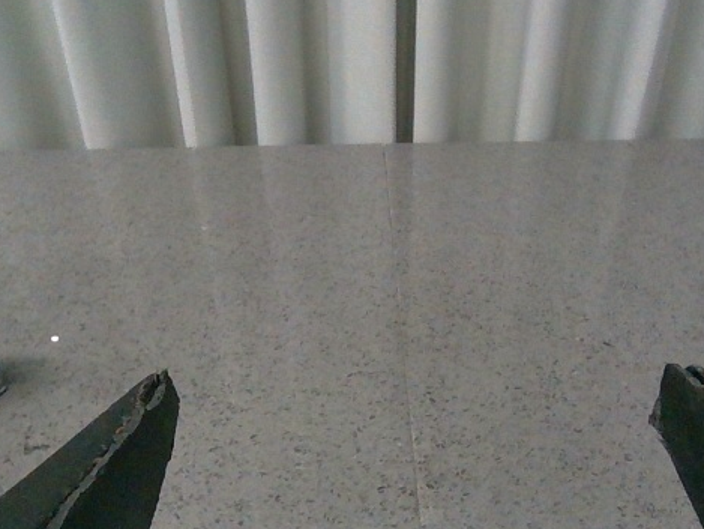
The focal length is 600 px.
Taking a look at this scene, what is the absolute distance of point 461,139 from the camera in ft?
2.299

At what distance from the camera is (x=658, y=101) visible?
0.685m

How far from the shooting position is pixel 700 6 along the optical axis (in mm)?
632

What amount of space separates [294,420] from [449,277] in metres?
0.169

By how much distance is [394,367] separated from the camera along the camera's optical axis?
34.5cm

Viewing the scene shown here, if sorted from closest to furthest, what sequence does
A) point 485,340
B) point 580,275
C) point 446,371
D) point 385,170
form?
point 446,371 < point 485,340 < point 580,275 < point 385,170

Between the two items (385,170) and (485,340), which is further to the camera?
(385,170)

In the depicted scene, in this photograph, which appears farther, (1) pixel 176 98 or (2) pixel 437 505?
(1) pixel 176 98

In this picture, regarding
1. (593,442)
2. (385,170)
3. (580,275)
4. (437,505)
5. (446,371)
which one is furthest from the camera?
(385,170)

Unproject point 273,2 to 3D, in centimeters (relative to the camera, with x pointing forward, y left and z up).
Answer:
(60.7, 8.0, 26.9)

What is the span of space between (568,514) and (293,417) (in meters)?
0.138

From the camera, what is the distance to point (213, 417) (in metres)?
0.313

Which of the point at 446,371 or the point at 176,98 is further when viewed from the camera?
the point at 176,98

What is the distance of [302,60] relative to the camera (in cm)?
65.3

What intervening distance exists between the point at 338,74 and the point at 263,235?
0.261 m

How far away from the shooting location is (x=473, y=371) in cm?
34.1

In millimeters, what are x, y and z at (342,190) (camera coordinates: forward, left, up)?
(561, 8, 70)

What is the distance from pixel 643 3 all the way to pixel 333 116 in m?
0.348

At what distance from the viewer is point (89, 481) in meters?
0.073

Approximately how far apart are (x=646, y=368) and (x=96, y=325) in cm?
33.6

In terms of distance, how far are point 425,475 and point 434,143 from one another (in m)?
0.455

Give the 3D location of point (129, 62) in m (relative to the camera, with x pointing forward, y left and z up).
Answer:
(0.652, 0.245, 0.223)

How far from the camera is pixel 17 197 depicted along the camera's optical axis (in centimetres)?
55.5
